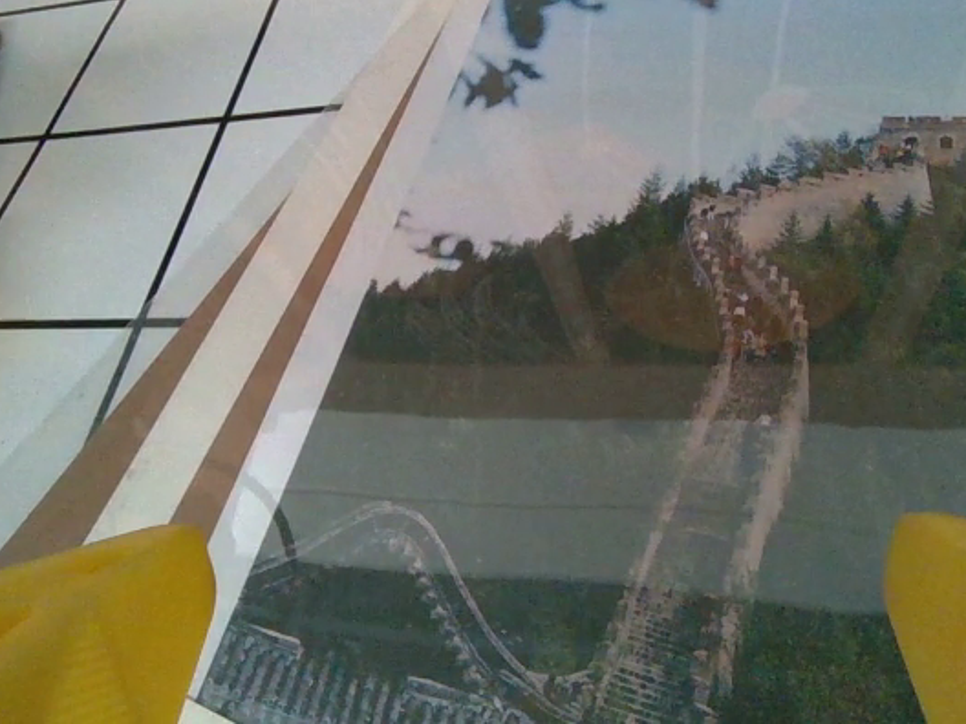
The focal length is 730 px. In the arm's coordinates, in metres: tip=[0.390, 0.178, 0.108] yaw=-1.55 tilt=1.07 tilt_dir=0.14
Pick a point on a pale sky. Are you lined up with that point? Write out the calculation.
Pale sky: at (668, 85)
Spot straight below the gripper: (635, 657)
Offset right in the picture ≈ 0.030 m
Offset up in the picture ≈ 0.182 m
Picture right, in the arm's axes = (cos(yaw), sin(yaw)) = (cos(-1.55), sin(-1.55)) = (0.021, -1.000)
Picture up, in the arm's axes = (-sin(yaw), cos(yaw)) = (1.000, 0.021)
Move = offset right * picture right + offset up * picture up = 0.030 * (0.021, -1.000) + 0.182 * (1.000, 0.021) = (0.183, -0.026) m
New position = tip + move = (0.390, 0.178) + (0.183, -0.026) = (0.573, 0.152) m
Length of the move = sqrt(0.183^2 + (-0.026)^2) = 0.185 m
Lined up (within 0.02 m)? 0.185 >= 0.02, so no
